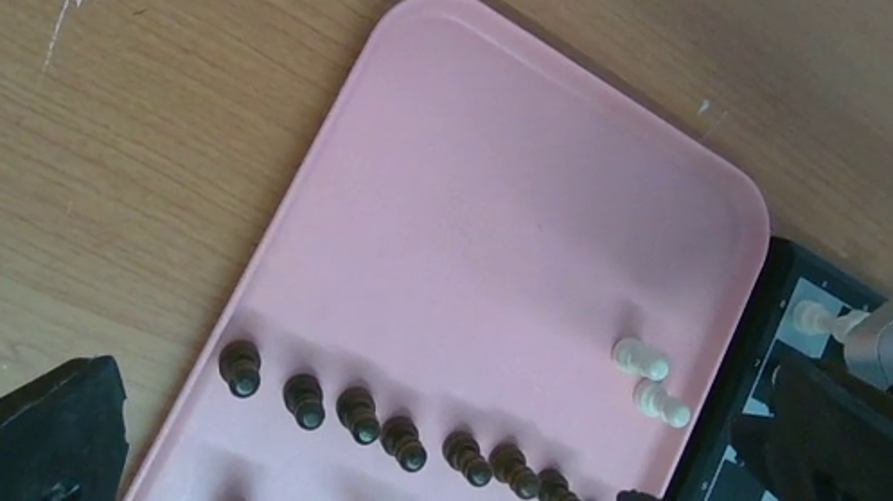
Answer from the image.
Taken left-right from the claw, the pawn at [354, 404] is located 0.036 m left.
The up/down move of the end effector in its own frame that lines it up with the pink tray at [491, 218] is 0.085 m down.
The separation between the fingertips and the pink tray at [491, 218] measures 0.213 m.
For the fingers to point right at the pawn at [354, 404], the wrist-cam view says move down.
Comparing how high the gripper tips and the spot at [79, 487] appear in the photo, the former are higher.
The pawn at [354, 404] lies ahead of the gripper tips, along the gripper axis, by 0.138 m.
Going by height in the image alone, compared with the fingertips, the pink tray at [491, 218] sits higher.
